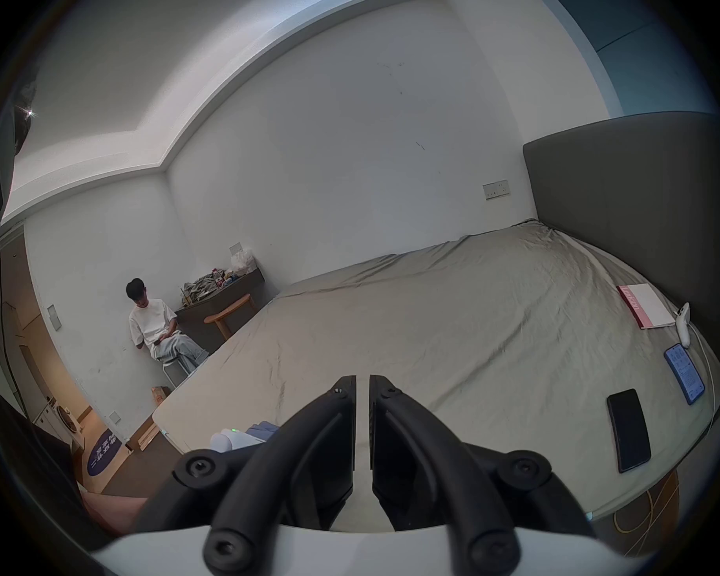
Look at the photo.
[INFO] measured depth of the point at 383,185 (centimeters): 134.9
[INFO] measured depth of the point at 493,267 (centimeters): 83.2
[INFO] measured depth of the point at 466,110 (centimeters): 99.2
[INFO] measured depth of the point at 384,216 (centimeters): 144.2
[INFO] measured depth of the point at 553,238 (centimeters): 81.9
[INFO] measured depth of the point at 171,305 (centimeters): 179.5
